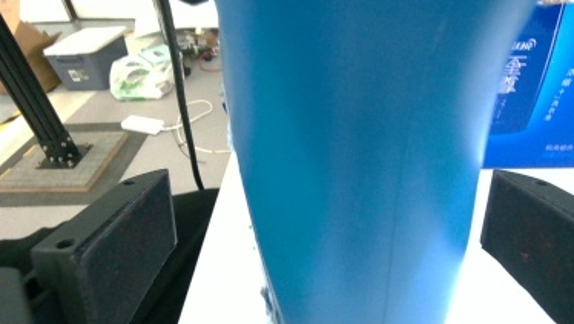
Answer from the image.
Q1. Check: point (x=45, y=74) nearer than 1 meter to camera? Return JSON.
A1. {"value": false}

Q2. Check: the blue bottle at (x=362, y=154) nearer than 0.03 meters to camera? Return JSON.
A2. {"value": false}

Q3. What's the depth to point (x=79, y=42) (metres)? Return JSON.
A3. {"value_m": 2.40}

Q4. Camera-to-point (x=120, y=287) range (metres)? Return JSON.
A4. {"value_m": 0.07}

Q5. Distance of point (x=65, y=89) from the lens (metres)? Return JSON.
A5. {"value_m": 2.33}

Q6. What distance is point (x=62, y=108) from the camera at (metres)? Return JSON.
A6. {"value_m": 2.08}

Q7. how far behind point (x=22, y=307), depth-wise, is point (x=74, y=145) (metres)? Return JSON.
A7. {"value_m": 1.56}

